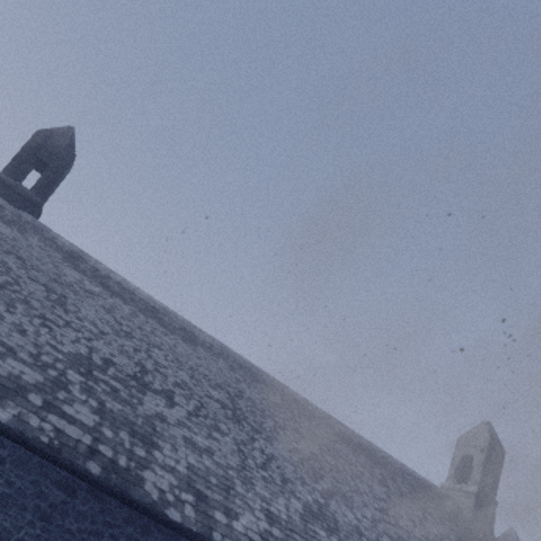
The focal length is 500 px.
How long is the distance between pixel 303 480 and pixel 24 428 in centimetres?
892

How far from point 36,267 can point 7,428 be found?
6859mm

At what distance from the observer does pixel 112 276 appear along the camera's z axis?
17438 millimetres

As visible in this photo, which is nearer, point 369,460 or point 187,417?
point 187,417

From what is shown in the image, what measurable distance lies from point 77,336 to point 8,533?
214 inches

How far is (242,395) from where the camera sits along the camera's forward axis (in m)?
17.2

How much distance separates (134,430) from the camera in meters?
11.6

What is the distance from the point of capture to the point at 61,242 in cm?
1684

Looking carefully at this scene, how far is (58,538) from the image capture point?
9.24m

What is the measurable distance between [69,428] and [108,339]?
4.23 metres

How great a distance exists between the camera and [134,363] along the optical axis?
14.1 m

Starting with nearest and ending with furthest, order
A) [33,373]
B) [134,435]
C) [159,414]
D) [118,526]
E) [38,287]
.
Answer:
[118,526], [33,373], [134,435], [159,414], [38,287]

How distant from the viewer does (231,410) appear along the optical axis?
15.8m

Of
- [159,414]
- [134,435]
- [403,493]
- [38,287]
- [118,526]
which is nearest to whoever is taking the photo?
[118,526]

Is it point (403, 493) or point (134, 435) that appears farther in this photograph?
point (403, 493)

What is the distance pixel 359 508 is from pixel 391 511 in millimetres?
1972

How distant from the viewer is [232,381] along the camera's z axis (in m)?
17.6

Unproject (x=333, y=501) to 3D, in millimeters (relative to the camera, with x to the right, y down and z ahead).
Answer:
(1811, 7090, 15579)

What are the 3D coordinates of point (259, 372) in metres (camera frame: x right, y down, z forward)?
(-0.54, 4.03, 19.58)

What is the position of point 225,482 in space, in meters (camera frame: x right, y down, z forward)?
(-1.21, 5.41, 12.57)

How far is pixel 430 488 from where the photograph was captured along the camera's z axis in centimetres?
2206

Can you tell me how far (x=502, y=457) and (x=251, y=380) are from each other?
42.6 feet

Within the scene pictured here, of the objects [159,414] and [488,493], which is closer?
[159,414]
